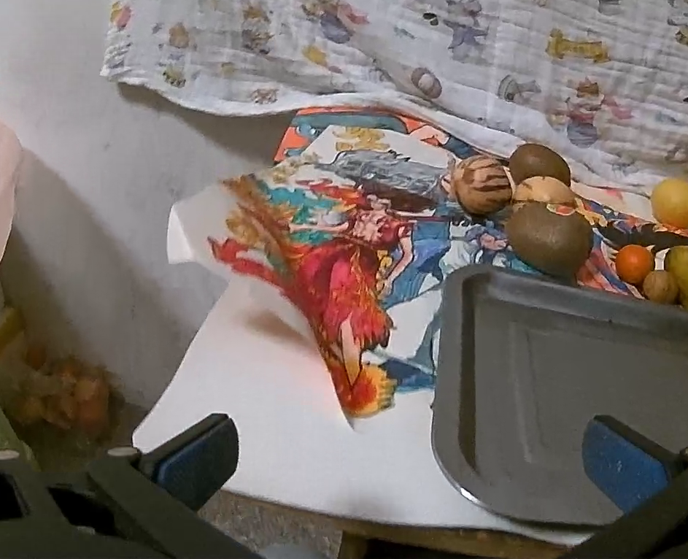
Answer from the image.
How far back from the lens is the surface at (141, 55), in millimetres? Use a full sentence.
From where the picture was taken, the surface at (141, 55) is about 621 mm away.

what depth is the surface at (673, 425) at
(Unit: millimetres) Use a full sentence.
The surface at (673, 425) appears at a camera distance of 254 mm.

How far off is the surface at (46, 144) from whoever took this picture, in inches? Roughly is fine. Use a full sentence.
The depth of the surface at (46, 144) is 29 in.

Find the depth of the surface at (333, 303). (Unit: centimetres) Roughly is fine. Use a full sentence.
The surface at (333, 303) has a depth from the camera of 31 cm.

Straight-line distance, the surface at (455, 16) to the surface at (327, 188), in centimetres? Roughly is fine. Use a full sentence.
The real-world distance between the surface at (455, 16) and the surface at (327, 188) is approximately 27 cm.

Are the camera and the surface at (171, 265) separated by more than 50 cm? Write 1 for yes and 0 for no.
1

